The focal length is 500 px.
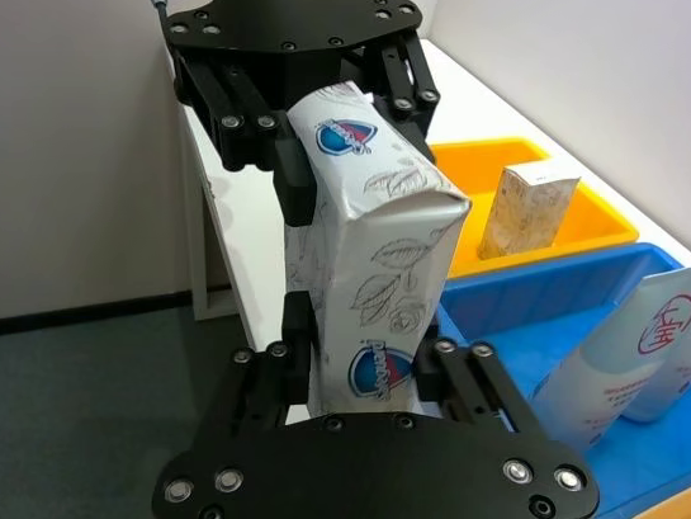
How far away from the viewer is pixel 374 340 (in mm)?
150

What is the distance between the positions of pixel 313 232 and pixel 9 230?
1090 millimetres

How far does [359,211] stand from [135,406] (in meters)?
1.12

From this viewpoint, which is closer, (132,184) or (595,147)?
(595,147)

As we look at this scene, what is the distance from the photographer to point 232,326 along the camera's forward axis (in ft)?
4.14

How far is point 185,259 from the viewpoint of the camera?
3.944ft

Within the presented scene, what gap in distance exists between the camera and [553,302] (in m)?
0.43

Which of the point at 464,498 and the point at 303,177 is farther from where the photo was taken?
the point at 303,177

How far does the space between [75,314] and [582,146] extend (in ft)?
3.79

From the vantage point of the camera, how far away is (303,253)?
0.17 metres

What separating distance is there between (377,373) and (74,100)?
92.3cm

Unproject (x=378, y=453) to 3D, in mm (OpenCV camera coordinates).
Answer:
(7, 44, 113)

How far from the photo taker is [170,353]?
119.1 centimetres

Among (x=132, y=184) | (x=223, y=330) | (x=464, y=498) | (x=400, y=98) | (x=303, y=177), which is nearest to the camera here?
(x=464, y=498)

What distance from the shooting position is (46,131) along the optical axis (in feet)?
2.92

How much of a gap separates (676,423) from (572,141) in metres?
0.43

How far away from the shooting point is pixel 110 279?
3.857 feet

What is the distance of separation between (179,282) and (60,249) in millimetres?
282

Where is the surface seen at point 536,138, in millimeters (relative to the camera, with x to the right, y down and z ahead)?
(271, -171, 706)

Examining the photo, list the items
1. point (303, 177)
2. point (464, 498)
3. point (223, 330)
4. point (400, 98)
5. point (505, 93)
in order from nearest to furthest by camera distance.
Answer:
point (464, 498) → point (303, 177) → point (400, 98) → point (505, 93) → point (223, 330)

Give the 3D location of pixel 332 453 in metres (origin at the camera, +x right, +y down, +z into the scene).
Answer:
(-0.003, 0.045, 0.114)

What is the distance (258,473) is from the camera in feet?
0.36

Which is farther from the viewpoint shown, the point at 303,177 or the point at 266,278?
the point at 266,278
